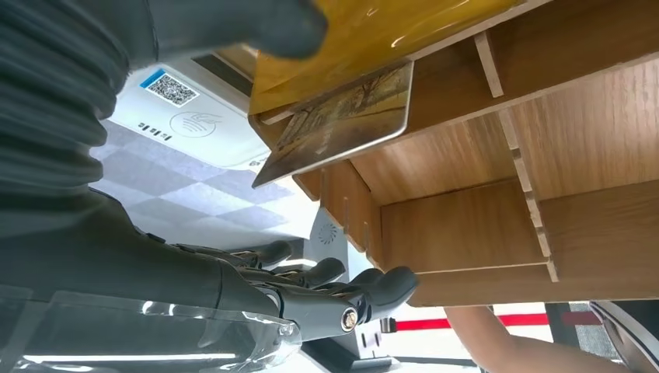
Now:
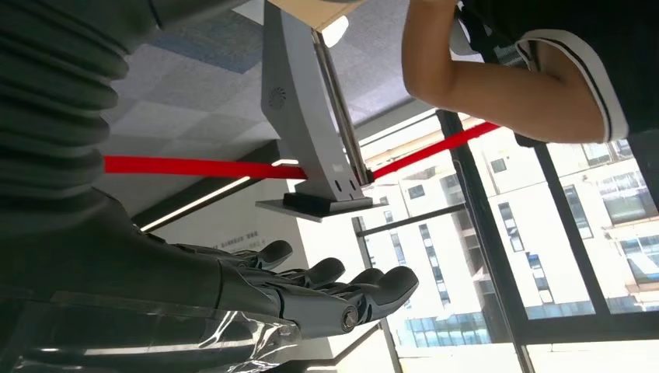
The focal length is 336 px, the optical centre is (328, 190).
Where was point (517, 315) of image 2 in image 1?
out of view
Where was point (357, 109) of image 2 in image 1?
hidden
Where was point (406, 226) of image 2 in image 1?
[408, 364]
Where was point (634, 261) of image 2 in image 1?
out of view
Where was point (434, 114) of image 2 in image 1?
hidden
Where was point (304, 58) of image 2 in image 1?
hidden
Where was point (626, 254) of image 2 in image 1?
out of view
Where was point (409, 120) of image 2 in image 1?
hidden
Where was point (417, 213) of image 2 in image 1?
[424, 354]
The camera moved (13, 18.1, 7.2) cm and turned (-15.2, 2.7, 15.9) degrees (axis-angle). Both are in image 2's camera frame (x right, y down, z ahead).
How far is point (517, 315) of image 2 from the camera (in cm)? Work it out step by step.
In image 1: out of view, so can't triangulate
Estimated depth ≈ 303.8 cm
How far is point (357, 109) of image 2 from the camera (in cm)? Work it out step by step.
In image 1: hidden, so can't triangulate
Estimated depth ≈ 326.9 cm
